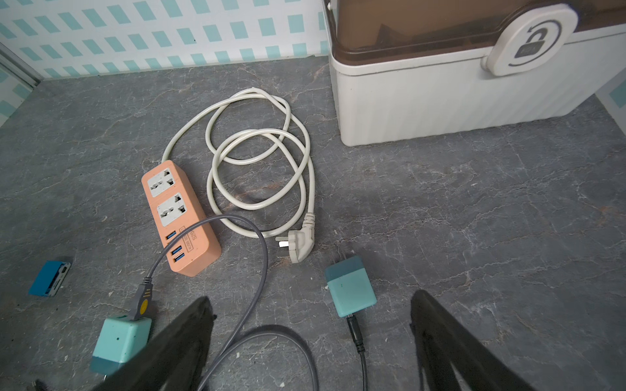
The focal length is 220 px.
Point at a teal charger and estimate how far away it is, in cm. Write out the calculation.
Position in the image: (350, 289)
Edge pixels: (331, 293), (368, 279)
Size in the image = √((368 - 331)² + (293 - 279)²) = 40 px
Actual size ≈ 4.1 cm
Distance = focal length × actual size / size in the image = 220 × 4.1 / 40 = 22.5 cm
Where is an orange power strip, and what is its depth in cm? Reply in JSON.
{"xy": [172, 198], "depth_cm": 29.5}
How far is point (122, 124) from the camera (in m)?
0.43
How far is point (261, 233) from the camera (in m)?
0.27
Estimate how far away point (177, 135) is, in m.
0.39
